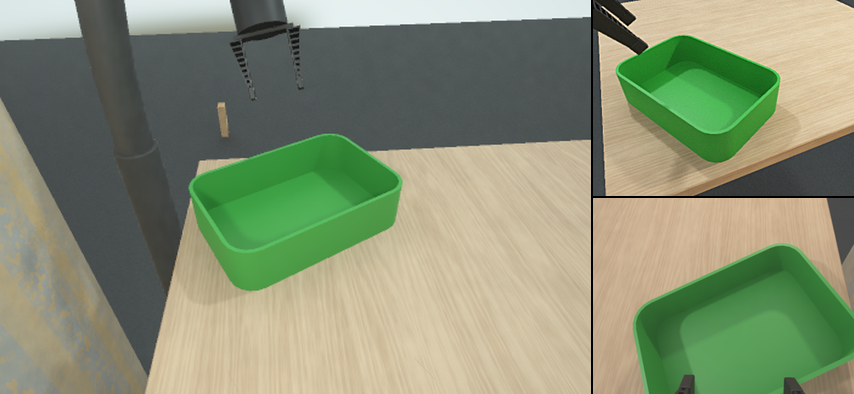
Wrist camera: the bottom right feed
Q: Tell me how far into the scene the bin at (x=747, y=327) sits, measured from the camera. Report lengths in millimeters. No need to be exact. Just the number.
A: 355
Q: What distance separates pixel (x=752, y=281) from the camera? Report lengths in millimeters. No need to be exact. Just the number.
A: 394
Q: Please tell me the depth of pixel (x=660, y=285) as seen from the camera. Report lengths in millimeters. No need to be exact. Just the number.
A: 432
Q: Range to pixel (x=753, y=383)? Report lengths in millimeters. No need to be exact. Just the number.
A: 313
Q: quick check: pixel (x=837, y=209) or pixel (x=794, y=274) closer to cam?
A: pixel (x=794, y=274)
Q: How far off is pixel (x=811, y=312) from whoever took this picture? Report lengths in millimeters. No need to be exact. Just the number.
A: 348
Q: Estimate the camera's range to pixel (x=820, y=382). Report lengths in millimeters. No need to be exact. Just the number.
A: 301
